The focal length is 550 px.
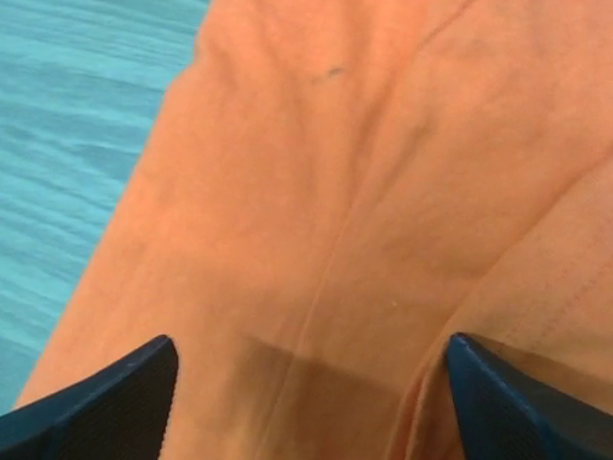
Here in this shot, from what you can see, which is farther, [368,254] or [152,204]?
[152,204]

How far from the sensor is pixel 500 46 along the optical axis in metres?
0.154

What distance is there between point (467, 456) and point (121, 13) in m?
0.192

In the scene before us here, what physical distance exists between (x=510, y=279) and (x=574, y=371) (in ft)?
0.087

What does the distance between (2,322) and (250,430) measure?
12.0 cm

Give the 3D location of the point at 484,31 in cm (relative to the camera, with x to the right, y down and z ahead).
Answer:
(5.0, -5.6, 15.6)

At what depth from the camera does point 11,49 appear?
0.768ft

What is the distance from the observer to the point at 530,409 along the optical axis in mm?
87

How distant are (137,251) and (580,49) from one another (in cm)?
15.4

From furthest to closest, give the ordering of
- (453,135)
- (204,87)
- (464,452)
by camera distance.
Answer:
(204,87), (453,135), (464,452)

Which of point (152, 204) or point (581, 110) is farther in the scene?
point (152, 204)

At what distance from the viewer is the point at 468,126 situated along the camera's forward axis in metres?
0.155

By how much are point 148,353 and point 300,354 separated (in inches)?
2.03

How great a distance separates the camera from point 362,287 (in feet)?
0.513

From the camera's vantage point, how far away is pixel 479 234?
145 mm

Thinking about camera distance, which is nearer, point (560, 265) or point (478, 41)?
point (560, 265)

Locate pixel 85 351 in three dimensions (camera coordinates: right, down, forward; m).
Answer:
(-0.083, 0.046, 0.205)

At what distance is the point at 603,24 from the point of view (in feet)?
0.472

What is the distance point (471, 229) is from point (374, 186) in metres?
0.033

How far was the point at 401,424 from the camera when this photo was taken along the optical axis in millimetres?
141

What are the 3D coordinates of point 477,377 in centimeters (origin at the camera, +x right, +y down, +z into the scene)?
(3.8, 3.2, 11.7)

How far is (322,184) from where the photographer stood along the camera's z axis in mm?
172

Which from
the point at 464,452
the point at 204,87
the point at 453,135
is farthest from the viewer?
the point at 204,87
